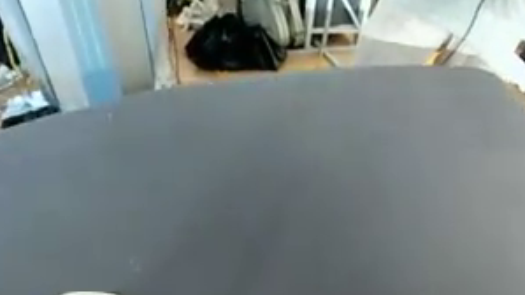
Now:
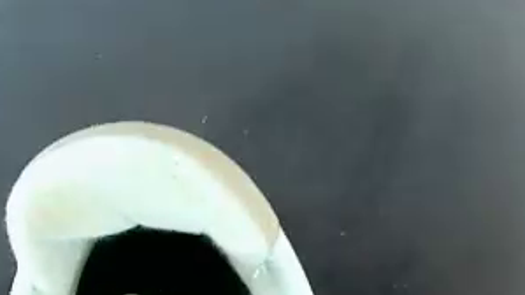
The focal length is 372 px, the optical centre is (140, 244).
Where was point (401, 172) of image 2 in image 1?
[272, 271]
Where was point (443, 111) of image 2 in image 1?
[311, 218]
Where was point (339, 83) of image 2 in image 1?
[231, 216]
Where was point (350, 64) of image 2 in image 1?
[240, 200]
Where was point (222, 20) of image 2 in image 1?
[153, 180]
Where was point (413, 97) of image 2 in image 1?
[287, 214]
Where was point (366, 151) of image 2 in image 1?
[246, 262]
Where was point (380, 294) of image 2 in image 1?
out of view
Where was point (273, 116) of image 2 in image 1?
[184, 248]
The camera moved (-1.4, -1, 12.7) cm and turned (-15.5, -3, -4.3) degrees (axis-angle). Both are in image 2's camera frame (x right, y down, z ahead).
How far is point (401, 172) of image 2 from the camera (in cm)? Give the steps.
In image 1: (272, 271)
Lens distortion: too large to triangulate
Depth by eye ≈ 16.4 cm
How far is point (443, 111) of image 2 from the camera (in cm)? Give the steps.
In image 1: (311, 218)
Lens distortion: too large to triangulate
Depth by eye ≈ 16.7 cm
